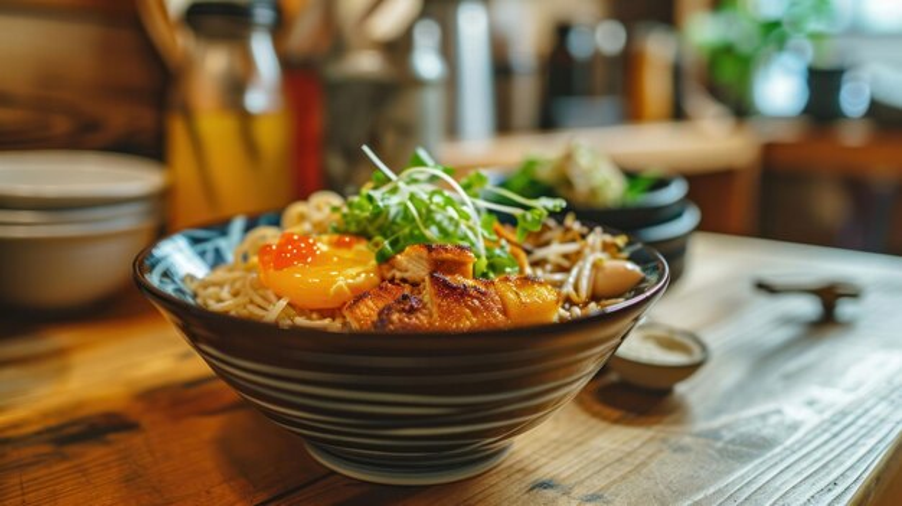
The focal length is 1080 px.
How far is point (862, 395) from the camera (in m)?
0.494
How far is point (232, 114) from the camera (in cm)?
67.1
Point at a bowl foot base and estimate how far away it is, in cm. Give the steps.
Position in the image: (409, 467)
Opposite edges: (310, 454), (500, 462)
Size in the image = sqrt((500 - 310)^2 + (462 - 454)^2) = 190 px
True size: about 7.0 cm
Distance = focal length * true size / size in the image = 1080 * 7.0 / 190 = 39.8 cm
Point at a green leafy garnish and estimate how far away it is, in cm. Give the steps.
Position in the image: (438, 212)
Opposite edges: (346, 203), (559, 209)
Size in the image = sqrt((559 - 346)^2 + (209 - 203)^2) = 213 px
True size: about 9.1 cm
Distance = focal length * true size / size in the image = 1080 * 9.1 / 213 = 46.1 cm
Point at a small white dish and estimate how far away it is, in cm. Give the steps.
Position in the image: (659, 356)
Opposite edges: (608, 362), (706, 351)
Size in the image = sqrt((706 - 608)^2 + (362 - 351)^2) = 99 px
True size: about 4.6 cm
Distance = focal length * true size / size in the image = 1080 * 4.6 / 99 = 50.2 cm
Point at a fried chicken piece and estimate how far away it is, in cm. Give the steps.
Position in the image: (470, 304)
Opposite edges: (378, 313), (558, 297)
Size in the image = sqrt((558 - 378)^2 + (313 - 297)^2) = 181 px
True size: about 6.4 cm
Distance = focal length * true size / size in the image = 1080 * 6.4 / 181 = 38.2 cm
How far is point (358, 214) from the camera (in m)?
0.462
